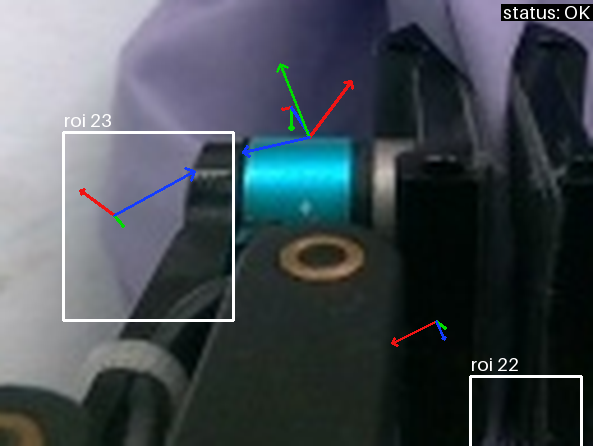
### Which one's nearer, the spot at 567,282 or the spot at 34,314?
Should be the spot at 567,282.

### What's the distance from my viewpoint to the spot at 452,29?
Its depth is about 11cm.

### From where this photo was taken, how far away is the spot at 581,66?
10cm.

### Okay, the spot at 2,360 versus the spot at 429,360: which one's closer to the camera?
It's the spot at 429,360.

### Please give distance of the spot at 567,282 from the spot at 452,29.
Estimated: 3cm.

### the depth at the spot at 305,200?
Estimated at 9cm.

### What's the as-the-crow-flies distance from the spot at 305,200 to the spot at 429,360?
Looks like 2cm.

